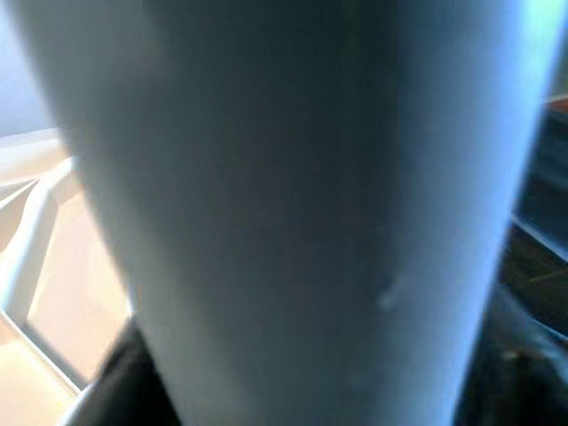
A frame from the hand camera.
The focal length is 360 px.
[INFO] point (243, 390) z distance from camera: 6 cm
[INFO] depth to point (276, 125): 5 cm
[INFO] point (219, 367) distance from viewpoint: 6 cm
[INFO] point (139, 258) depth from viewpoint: 6 cm
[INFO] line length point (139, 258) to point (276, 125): 3 cm
